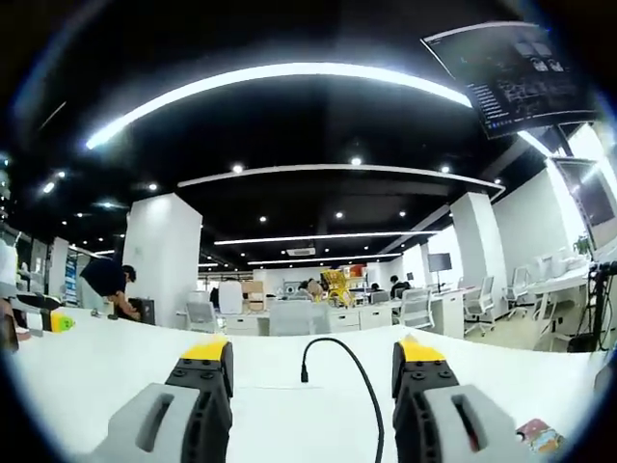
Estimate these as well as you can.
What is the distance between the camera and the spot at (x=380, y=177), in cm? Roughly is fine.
319 centimeters
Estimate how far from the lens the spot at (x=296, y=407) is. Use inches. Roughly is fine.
10 inches
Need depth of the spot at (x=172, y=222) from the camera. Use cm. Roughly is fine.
250 centimeters
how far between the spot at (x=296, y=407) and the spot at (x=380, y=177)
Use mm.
3473 millimeters
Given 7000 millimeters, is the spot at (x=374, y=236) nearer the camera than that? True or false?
True
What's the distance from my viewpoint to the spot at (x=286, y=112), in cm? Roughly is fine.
195 centimeters
